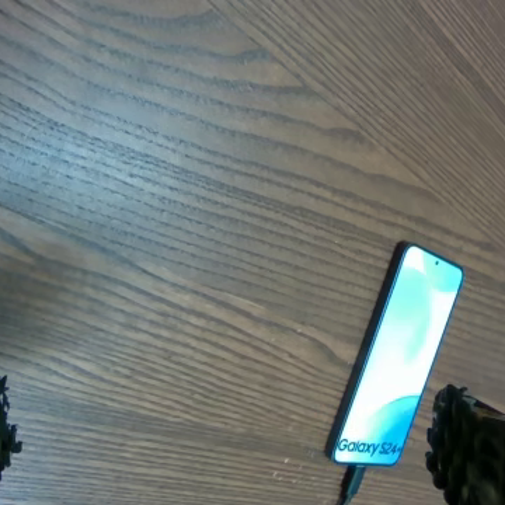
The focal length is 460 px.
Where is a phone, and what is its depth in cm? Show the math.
Pixel: (422, 285)
Edge pixels: (358, 465), (433, 255)
Apparent size = √((433 − 358)² + (465 − 255)²) = 223 px
Actual size ≈ 15.5 cm
Distance from the camera = focal length × actual size ÷ apparent size = 460 × 15.5 ÷ 223 = 32.0 cm
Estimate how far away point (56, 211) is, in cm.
19.1
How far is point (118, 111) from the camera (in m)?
0.197
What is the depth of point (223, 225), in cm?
23.4
